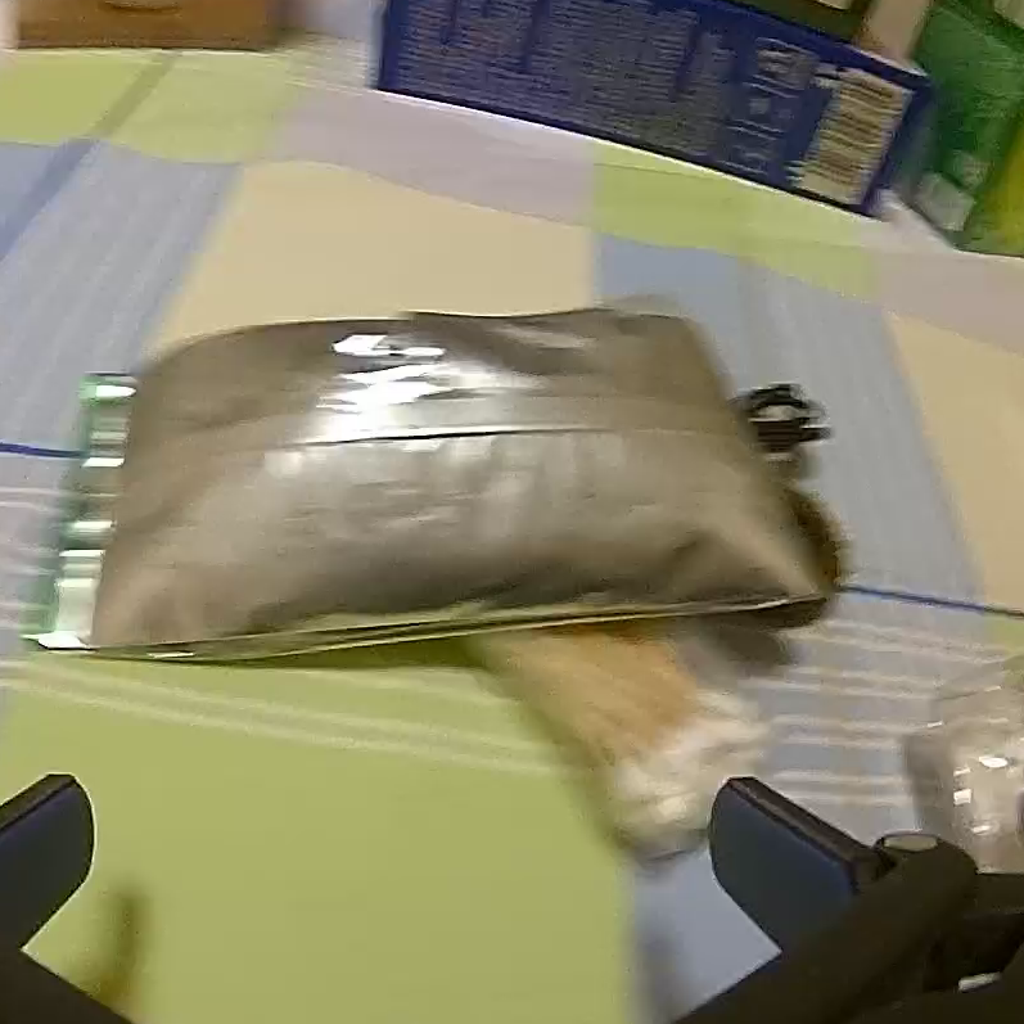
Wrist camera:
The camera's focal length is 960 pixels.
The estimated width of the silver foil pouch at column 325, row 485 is 8 centimetres.
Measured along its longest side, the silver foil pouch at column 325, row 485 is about 18 centimetres.
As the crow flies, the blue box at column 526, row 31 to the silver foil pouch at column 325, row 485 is 31 centimetres.
